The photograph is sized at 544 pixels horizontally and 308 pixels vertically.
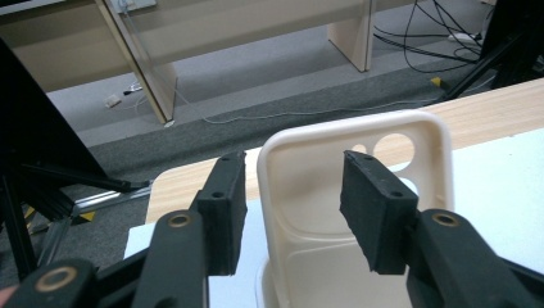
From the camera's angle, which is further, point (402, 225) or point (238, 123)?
point (238, 123)

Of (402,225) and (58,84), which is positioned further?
(58,84)

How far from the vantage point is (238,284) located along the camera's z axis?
226 millimetres

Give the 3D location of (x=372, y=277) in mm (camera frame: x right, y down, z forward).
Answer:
(46, 56, 125)

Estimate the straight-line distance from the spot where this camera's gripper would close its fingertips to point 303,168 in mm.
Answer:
5

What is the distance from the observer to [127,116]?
5.354 feet

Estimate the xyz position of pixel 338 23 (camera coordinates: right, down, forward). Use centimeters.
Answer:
(41.4, -81.3, 172.5)

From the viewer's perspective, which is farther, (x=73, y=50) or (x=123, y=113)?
(x=123, y=113)

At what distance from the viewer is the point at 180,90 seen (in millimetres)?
1798

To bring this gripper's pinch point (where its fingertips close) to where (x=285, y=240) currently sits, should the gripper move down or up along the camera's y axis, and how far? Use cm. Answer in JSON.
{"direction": "down", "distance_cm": 3.2}

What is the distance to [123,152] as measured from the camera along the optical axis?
4.612 feet

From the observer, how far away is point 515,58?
112.9cm

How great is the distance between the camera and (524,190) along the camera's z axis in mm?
247

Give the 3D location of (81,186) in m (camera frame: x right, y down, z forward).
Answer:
(-0.848, 0.144, 1.232)

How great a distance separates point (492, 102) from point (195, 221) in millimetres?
425

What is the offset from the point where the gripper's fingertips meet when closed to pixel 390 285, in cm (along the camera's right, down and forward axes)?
(4.5, 5.2, 1.3)

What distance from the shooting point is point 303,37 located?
6.956 feet

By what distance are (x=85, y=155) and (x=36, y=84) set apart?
0.300 m

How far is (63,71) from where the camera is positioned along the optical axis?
3.997 ft

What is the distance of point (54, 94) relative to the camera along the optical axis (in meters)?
1.966

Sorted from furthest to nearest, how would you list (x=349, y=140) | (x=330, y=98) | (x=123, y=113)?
(x=123, y=113)
(x=330, y=98)
(x=349, y=140)

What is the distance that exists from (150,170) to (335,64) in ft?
4.055

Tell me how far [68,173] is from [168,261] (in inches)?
48.57

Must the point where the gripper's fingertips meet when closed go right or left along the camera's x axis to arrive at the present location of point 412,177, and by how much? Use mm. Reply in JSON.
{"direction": "right", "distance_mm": 45}

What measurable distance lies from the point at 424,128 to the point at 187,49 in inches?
55.06

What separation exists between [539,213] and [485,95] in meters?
0.197

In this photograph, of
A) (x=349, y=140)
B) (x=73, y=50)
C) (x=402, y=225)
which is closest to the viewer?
(x=402, y=225)
